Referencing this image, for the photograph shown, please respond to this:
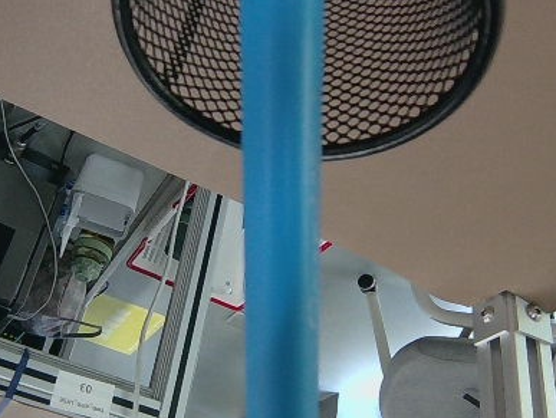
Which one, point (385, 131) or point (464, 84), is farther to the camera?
point (385, 131)

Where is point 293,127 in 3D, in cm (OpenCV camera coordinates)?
(0.2, -1.2, 9.9)

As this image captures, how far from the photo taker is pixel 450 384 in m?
1.550

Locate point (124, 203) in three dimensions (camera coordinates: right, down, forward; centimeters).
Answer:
(-36.6, -1.4, 155.4)

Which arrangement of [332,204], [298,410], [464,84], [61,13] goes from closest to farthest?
[298,410]
[464,84]
[61,13]
[332,204]

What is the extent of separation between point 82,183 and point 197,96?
139.8 cm

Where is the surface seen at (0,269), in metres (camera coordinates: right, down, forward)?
(-0.585, 0.128, 1.357)

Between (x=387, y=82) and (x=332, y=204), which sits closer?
(x=387, y=82)

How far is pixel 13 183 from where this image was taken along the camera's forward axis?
1484mm

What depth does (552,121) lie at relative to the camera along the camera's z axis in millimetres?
308

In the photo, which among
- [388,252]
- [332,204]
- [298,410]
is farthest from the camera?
[388,252]

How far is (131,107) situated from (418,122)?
188 millimetres

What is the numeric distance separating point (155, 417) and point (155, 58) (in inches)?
33.44

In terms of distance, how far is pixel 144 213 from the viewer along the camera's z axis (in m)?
1.731

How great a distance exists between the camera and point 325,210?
382 millimetres

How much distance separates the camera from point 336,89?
21.1 cm

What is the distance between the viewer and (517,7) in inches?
10.37

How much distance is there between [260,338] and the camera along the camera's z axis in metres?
0.112

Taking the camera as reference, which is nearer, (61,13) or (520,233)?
(61,13)

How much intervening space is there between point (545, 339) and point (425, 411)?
137.1 centimetres

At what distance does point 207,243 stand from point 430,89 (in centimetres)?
97.8

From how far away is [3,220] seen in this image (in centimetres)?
141.7

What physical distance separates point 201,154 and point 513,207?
167 mm
